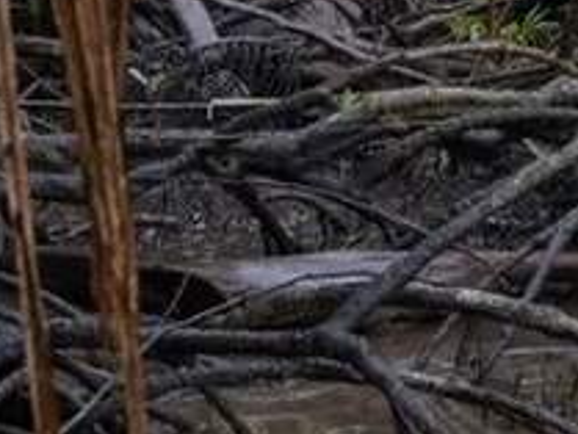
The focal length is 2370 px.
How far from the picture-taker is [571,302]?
19.8ft

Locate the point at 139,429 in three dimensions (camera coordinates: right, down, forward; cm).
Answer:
(-11, 16, 181)

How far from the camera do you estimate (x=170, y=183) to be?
658 cm

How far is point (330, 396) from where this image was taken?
18.2ft

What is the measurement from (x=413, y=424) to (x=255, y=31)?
3651 mm

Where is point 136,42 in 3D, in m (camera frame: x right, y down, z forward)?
(-0.50, -0.58, 7.93)

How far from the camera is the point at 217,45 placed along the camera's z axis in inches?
300

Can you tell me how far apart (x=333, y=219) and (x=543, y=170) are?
41.2 inches

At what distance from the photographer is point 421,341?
594 cm

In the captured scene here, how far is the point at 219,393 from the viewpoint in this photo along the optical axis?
16.2 ft

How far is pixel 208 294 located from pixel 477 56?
2005mm

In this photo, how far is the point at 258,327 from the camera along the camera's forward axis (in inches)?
203

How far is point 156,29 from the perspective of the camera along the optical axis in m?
8.14

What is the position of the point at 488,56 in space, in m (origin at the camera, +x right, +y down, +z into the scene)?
(0.59, -0.48, 7.09)

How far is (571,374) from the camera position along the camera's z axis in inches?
225

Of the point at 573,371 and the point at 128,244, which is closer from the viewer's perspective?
the point at 128,244

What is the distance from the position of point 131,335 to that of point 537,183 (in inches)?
144

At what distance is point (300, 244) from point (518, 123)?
720 millimetres

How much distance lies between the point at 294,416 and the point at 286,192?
814 mm
